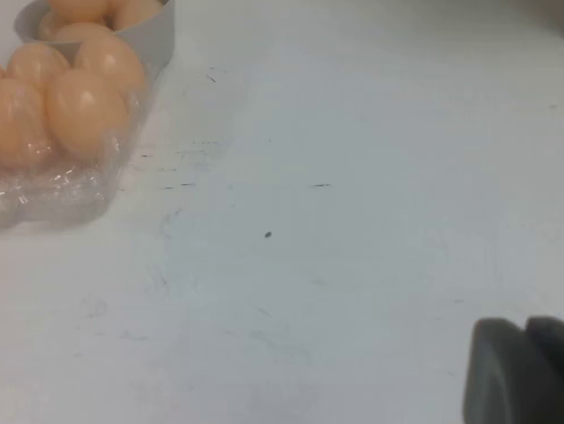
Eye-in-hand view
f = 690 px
> Which has the lower depth value, pixel (553, 108) or pixel (73, 390)?
Pixel (73, 390)
> Which has the lower depth value, pixel (93, 133) or pixel (265, 391)?
Pixel (265, 391)
> Which has the lower depth value, pixel (107, 312) or the egg box located at (34, 189)?
Pixel (107, 312)
> Which has the lower depth value, pixel (537, 52) or pixel (252, 266)?
Pixel (252, 266)
> How far is the egg box located at (34, 189) located from pixel (107, 312)?
10.2 centimetres
> What's the as-the-crow-flies distance from pixel (265, 391) to pixel (252, 266)?
7.5 centimetres
> Distance between pixel (73, 390) and pixel (93, 133) please
15.0 centimetres
> From pixel (537, 52), how far is pixel (553, 108)?
6.6 centimetres
